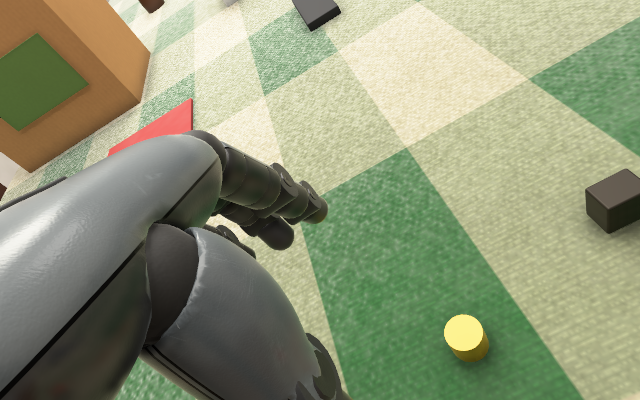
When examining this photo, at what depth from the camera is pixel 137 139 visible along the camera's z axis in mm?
894

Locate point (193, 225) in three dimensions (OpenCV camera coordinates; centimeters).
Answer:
(-3.1, 0.6, 10.3)

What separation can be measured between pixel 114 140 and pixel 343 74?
593 mm

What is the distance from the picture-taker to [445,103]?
521 millimetres

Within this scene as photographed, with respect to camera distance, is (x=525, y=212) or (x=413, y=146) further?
(x=413, y=146)

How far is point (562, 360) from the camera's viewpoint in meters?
0.294

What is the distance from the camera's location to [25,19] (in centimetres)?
89.5

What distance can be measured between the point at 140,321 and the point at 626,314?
33.3 centimetres

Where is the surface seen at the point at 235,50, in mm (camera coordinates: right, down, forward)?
(-195, -345, 981)

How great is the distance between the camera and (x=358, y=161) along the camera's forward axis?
52.8 centimetres

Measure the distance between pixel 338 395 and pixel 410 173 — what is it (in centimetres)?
38.5

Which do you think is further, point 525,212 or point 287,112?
point 287,112

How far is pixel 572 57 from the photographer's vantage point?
0.471 meters

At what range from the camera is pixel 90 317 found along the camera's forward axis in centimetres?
6.2

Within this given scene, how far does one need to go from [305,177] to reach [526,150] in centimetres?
26.3

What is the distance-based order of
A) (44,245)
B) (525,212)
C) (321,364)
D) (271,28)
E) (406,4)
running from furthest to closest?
(271,28) → (406,4) → (525,212) → (321,364) → (44,245)

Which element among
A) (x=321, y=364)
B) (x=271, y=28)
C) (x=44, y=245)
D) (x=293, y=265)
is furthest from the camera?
(x=271, y=28)

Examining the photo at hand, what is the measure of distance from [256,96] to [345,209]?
38.3 cm

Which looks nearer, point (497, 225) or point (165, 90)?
point (497, 225)

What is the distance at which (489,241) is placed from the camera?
1.235ft

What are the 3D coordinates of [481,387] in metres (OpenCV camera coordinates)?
(0.116, 0.135, 0.306)

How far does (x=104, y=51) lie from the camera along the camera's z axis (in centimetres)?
102.0

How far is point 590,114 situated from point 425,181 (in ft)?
0.549
